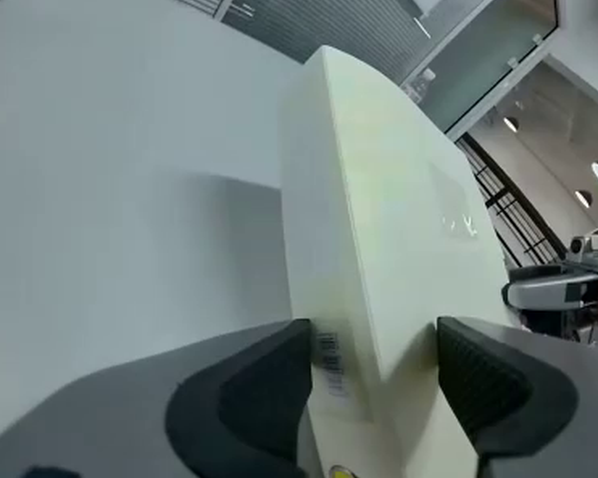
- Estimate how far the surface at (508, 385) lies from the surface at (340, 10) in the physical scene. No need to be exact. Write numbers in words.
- one hundred thirty-four centimetres
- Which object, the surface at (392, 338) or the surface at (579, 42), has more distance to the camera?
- the surface at (579, 42)
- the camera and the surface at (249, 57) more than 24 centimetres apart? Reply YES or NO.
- YES
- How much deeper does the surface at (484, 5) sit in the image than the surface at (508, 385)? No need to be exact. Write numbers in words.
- seventy centimetres
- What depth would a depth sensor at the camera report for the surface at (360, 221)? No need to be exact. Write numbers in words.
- nine centimetres
